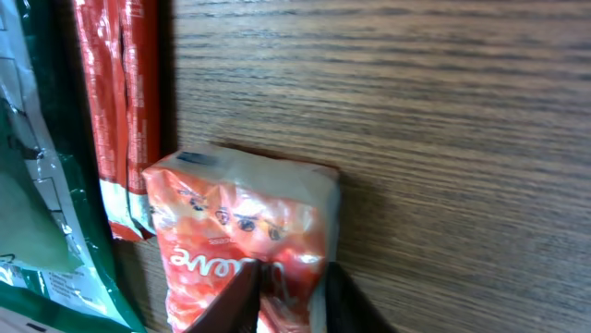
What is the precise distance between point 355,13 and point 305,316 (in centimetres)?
8.4

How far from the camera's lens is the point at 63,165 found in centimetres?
12.3

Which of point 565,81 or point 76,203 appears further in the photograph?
point 76,203

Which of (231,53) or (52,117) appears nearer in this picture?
(231,53)

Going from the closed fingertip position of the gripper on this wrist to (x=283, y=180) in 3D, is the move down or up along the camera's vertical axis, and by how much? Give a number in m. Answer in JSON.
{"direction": "up", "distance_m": 0.030}

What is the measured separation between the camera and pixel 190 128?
10.6 cm

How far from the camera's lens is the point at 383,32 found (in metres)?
0.072

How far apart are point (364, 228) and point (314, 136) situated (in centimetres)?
3.3

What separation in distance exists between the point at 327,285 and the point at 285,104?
5.4cm

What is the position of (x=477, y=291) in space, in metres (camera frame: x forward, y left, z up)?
(0.086, -0.054, -0.036)

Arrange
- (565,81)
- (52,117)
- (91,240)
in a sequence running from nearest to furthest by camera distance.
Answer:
(565,81) → (52,117) → (91,240)

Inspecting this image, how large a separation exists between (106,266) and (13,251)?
0.117 feet

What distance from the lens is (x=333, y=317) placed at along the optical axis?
0.075 meters

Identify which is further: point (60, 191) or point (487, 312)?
point (60, 191)

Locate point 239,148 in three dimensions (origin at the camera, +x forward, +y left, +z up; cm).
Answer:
(10.1, 1.8, 0.6)

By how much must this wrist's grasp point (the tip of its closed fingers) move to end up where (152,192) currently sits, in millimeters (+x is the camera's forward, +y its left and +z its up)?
(0, 44, 26)

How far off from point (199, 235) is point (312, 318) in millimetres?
43

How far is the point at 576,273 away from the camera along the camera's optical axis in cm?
7.4

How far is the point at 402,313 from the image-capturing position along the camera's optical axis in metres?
0.099

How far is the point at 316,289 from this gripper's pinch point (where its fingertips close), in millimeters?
11

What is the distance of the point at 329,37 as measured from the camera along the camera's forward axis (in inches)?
3.03

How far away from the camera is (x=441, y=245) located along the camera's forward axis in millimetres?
85

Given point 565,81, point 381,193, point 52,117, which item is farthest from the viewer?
point 52,117

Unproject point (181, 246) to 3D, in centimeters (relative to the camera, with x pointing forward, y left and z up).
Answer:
(9.6, 3.6, -2.6)

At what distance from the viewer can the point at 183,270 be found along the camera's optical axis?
9.9cm

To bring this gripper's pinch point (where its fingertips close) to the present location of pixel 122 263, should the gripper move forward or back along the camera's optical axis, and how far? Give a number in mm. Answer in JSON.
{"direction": "forward", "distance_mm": 60}

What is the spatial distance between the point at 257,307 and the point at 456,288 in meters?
0.059
